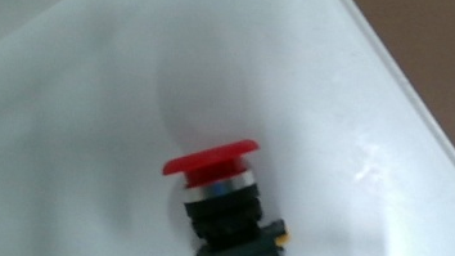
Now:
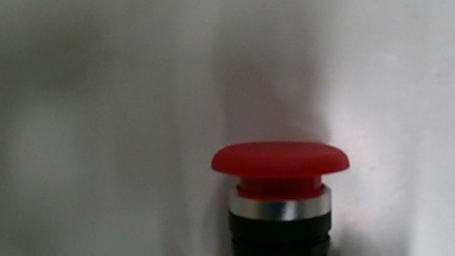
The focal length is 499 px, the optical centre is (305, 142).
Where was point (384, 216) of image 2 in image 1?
[304, 190]
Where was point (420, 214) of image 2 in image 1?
[331, 184]
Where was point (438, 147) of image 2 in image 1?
[334, 132]
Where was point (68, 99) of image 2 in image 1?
[60, 144]
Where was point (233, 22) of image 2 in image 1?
[168, 68]
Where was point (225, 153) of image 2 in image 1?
[172, 160]
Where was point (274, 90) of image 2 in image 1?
[206, 112]
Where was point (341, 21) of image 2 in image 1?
[245, 54]
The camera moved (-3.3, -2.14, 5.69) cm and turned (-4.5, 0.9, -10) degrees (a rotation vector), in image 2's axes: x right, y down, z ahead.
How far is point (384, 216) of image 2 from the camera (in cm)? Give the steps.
Match in image 1: (304, 190)
Lens distortion: small
With the camera's turn undone = (304, 190) rotated by (4.5, -0.9, 10) degrees = (291, 149)
Parallax in x = 291 - 384 = -93 px
Pixels from centre = 291 - 305 = -14 px
Depth = (focal length × move right - pixels from centre × move ahead) / parallax = (499 × (-3.3) - (-14) × 5.69) / (-93) = (-1646.7 - (-79.66)) / (-93) = -1567.04 / (-93) = 16.8 cm
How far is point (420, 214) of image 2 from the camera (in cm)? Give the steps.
Match in image 1: (331, 184)
Lens distortion: small
With the camera's turn undone = (331, 184) rotated by (4.5, -0.9, 10) degrees = (319, 148)
Parallax in x = 319 - 420 = -101 px
Pixels from centre = 319 - 305 = 14 px
Depth = (focal length × move right - pixels from centre × move ahead) / parallax = (499 × (-3.3) - 14 × 5.69) / (-101) = (-1646.7 - 79.66) / (-101) = -1726.36 / (-101) = 17.1 cm
